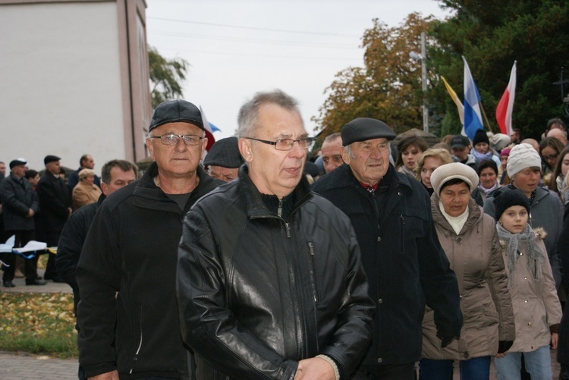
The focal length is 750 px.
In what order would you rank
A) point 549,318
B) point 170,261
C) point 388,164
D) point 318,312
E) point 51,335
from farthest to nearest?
1. point 51,335
2. point 549,318
3. point 388,164
4. point 170,261
5. point 318,312

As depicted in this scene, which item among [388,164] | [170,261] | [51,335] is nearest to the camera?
[170,261]

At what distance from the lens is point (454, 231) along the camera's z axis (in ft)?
17.9

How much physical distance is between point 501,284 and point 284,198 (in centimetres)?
287

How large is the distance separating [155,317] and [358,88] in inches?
1655

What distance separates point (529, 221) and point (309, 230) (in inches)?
173

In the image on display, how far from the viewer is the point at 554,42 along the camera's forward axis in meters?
21.2

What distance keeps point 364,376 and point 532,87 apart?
60.6 ft

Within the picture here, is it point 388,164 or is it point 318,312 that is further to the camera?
point 388,164

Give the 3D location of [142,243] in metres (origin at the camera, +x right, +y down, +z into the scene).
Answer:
(-0.75, 0.28, 3.96)

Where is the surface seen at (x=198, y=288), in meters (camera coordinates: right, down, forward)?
(-0.33, 0.38, 2.88)

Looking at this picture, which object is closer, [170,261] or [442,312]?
[170,261]

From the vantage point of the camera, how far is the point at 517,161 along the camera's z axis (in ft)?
23.1

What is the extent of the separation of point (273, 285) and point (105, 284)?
1.49 m

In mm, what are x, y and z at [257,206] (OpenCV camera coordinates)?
(-107, 66, 3004)

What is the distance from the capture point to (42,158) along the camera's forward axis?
2738 centimetres

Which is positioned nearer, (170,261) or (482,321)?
(170,261)

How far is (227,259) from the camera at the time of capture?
2.93 meters

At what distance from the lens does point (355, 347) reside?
2.98 meters

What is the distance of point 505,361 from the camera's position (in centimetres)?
596

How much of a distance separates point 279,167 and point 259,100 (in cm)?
29

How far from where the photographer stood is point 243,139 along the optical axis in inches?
124

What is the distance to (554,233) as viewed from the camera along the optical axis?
7000mm
